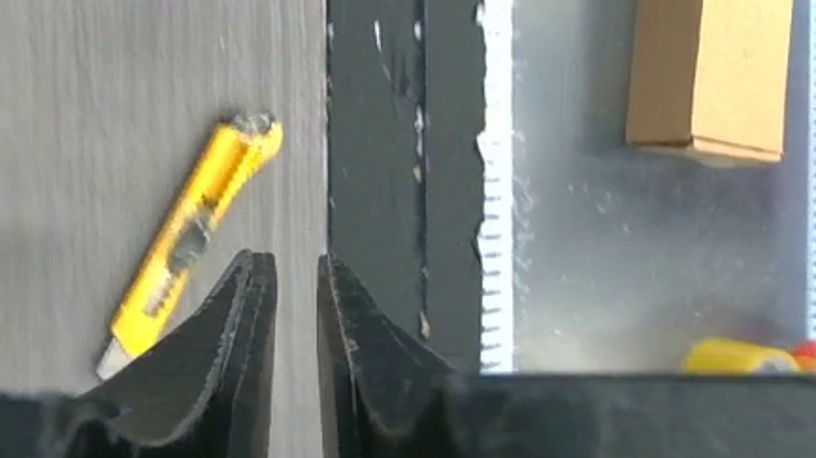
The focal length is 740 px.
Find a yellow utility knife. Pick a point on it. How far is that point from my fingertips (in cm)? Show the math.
Where the fingertips would meet: at (292, 270), depth ≈ 14.9 cm
Yellow utility knife: at (245, 142), depth ≈ 35.4 cm
Ahead = object depth - fingertip depth = 35.4 - 14.9 = 20.5 cm
Right of the fingertips ≈ -2.7 cm
Down from the fingertips ≈ -3.6 cm
Distance = √(ahead² + right² + down²) = √(20.5² + (-2.7)² + (-3.6)²) = 21.0 cm
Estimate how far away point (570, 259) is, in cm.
46.9
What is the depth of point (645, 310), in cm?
50.5
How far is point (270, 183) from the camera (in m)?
0.370
